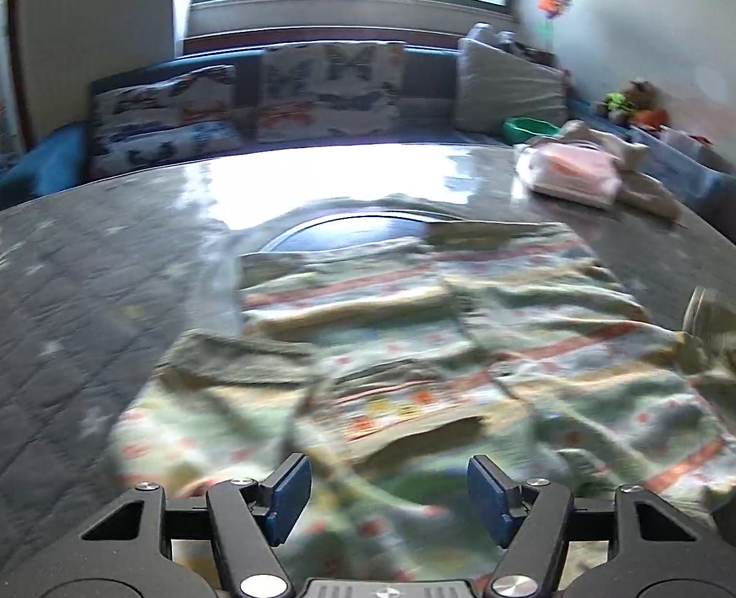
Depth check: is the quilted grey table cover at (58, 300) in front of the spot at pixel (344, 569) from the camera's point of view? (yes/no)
no

